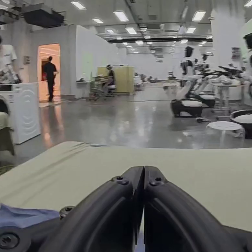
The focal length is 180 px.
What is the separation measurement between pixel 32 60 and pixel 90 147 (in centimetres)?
774.9

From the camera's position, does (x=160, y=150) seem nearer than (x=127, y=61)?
Yes

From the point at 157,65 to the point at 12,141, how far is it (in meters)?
7.17

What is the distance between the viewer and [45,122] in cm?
383.6

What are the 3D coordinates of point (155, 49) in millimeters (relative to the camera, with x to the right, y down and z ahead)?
(1303, -3412, 7691)

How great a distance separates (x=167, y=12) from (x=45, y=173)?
30.119 ft

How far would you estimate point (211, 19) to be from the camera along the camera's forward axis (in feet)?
17.46

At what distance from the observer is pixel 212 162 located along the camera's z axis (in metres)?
0.88

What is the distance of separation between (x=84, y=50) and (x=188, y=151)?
7450mm

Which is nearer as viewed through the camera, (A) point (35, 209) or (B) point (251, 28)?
(A) point (35, 209)

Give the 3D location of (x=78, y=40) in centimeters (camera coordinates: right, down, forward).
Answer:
(-201.5, -338.9, 682.1)

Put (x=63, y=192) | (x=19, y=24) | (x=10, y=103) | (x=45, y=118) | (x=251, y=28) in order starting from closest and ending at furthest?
(x=63, y=192) < (x=10, y=103) < (x=251, y=28) < (x=45, y=118) < (x=19, y=24)

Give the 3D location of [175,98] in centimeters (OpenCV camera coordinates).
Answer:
(112.9, -59.5, 401.9)

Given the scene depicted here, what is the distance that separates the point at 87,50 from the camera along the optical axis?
7539 millimetres

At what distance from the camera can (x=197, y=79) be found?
3.68 m

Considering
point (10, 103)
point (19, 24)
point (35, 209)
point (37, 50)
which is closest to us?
point (35, 209)

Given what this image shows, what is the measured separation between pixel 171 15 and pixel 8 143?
881.1 cm

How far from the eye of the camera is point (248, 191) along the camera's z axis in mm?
590

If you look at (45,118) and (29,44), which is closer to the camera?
(45,118)

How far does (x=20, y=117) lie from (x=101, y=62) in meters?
6.37

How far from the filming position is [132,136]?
303.0 centimetres

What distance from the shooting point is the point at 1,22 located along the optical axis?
570.2cm

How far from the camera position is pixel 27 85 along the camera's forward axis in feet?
8.06
